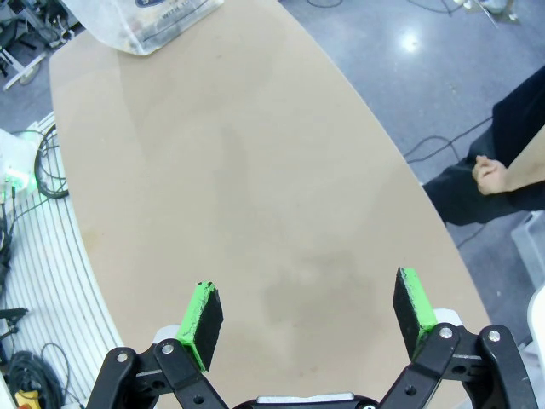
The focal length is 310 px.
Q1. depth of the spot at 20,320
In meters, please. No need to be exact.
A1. 0.54 m

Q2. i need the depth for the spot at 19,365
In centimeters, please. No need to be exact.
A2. 49 cm

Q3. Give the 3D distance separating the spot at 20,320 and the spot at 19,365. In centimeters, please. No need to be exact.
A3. 11 cm

